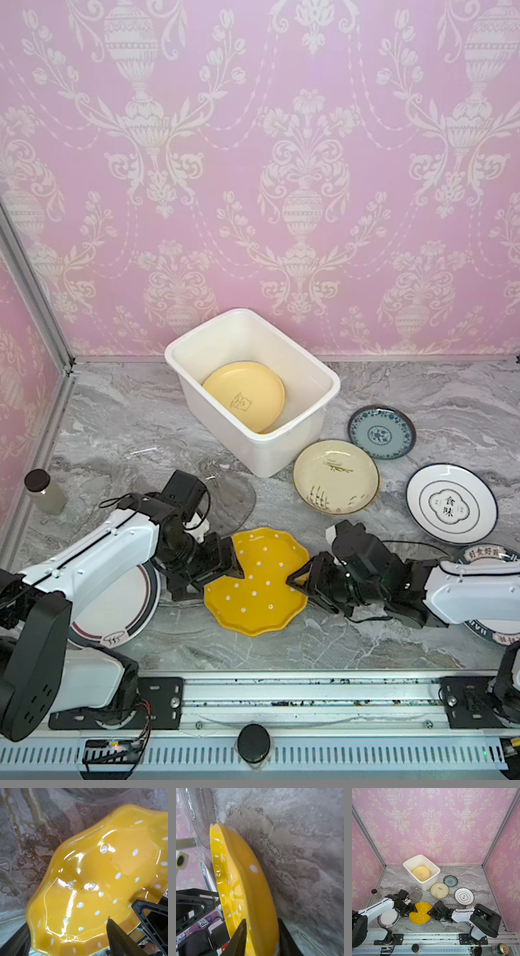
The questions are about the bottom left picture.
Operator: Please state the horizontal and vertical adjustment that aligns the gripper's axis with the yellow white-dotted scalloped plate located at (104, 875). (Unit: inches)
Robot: right by 1.7, then up by 1.2
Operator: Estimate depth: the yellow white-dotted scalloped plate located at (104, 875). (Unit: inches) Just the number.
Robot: 4.5
